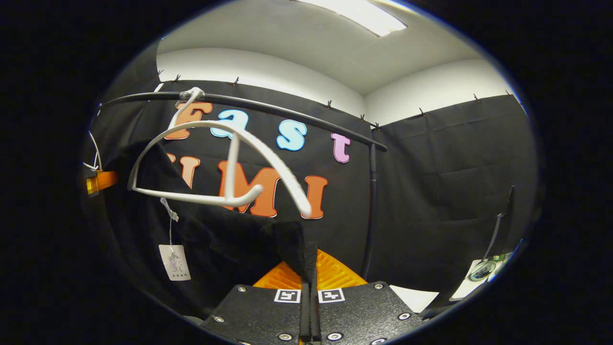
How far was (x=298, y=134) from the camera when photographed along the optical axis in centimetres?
104.1

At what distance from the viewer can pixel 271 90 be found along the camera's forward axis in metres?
1.04

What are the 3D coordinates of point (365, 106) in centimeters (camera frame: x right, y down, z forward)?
(98.1, -134.5, 224.4)

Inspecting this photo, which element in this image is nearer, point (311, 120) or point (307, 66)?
point (311, 120)

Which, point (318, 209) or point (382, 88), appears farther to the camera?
point (382, 88)

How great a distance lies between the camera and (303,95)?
172.9 cm

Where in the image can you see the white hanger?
(225,158)

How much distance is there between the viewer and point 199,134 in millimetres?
736

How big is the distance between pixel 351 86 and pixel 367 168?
1888 mm

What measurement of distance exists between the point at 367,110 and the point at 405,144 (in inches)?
52.68

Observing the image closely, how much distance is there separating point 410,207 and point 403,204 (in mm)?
72

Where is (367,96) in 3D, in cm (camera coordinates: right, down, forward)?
(103.9, -157.6, 218.5)

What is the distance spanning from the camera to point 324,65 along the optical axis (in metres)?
1.74

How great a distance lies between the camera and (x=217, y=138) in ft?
2.60

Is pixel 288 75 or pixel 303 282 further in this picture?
pixel 288 75

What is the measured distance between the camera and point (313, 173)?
3.406 ft

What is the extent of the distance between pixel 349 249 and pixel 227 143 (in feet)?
4.02

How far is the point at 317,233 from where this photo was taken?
97.7 centimetres
